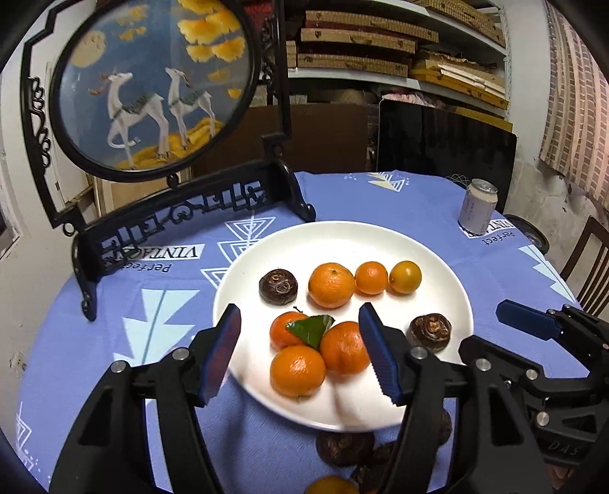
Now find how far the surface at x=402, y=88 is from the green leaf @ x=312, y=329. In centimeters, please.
121.5 centimetres
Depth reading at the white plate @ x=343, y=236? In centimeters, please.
30.7 centimetres
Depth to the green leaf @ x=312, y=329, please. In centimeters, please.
17.1 centimetres
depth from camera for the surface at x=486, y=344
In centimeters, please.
8.3 centimetres
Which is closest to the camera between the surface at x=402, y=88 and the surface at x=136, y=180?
The surface at x=136, y=180
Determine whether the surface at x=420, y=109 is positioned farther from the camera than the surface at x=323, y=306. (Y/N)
Y
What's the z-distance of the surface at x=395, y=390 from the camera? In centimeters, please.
6.3 centimetres
